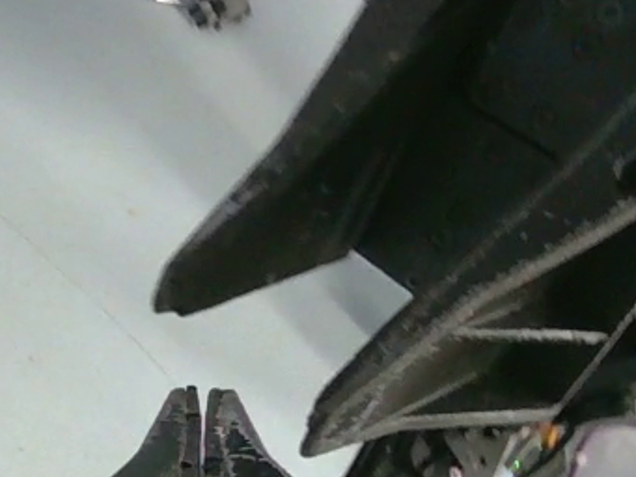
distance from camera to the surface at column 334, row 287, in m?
about 0.577 metres

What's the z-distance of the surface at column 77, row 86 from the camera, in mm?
about 511 millimetres

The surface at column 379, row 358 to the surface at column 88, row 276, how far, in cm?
about 34.1 centimetres

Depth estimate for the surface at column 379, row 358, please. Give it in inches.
about 5.9 inches

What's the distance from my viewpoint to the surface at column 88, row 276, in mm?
about 457 millimetres

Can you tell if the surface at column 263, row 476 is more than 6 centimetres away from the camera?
yes

